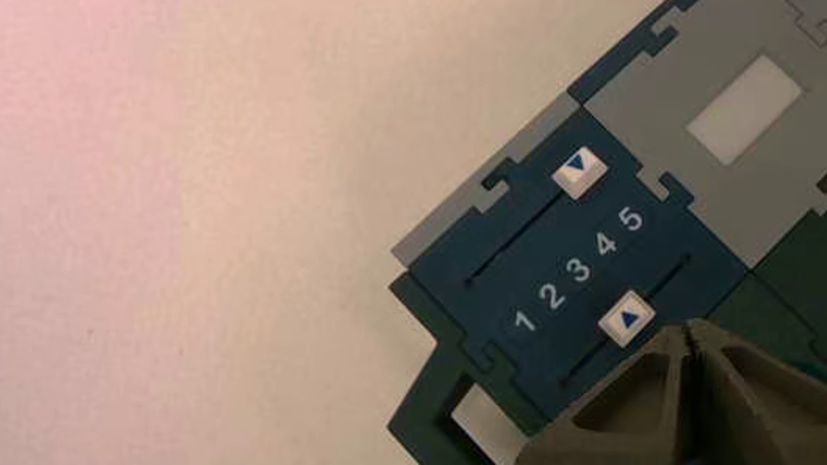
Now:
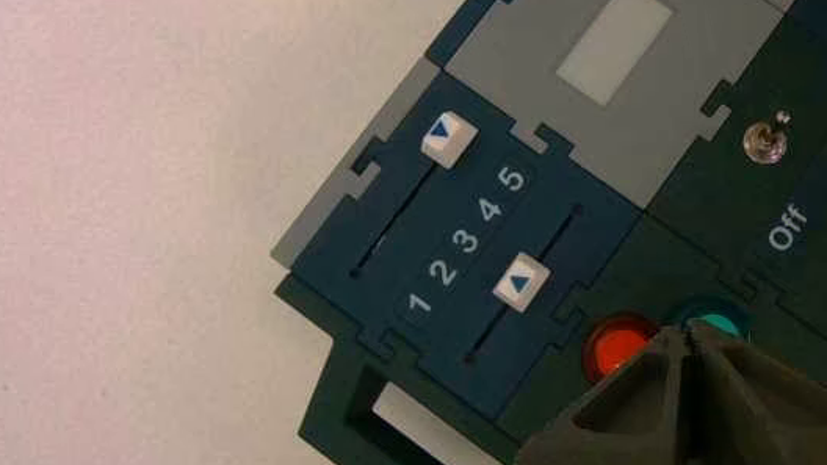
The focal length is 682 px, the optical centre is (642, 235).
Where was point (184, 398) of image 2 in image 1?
[255, 371]
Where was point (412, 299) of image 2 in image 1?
[519, 317]
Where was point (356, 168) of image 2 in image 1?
[486, 183]
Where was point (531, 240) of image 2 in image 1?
[640, 280]
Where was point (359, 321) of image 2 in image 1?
[464, 329]
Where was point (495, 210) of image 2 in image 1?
[611, 246]
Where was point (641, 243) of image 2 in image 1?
[743, 301]
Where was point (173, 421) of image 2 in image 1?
[240, 392]
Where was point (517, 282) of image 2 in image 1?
[627, 318]
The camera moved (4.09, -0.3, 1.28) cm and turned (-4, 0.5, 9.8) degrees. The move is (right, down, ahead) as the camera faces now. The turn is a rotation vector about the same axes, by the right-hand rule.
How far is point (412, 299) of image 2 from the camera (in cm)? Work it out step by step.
Same point in image 1: (519, 317)
Lens distortion: small
Corrected for the turn = (519, 317) rotated by (4, -0.5, -9.8) degrees = (525, 289)
Parallax in x = 525 - 412 = 113 px
Pixels from centre = 525 - 642 = -117 px
Depth = (focal length * move right - pixels from centre * move ahead) / parallax = (682 * 4.09 - (-117) * 1.28) / 113 = (2789.38 - (-149.76)) / 113 = 2939.14 / 113 = 26.0 cm
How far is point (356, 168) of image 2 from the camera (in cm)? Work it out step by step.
Same point in image 1: (486, 183)
Lens distortion: small
Corrected for the turn = (486, 183) rotated by (4, -0.5, -9.8) degrees = (468, 163)
Parallax in x = 468 - 356 = 112 px
Pixels from centre = 468 - 642 = -174 px
Depth = (focal length * move right - pixels from centre * move ahead) / parallax = (682 * 4.09 - (-174) * 1.28) / 112 = (2789.38 - (-222.72)) / 112 = 3012.1 / 112 = 26.9 cm
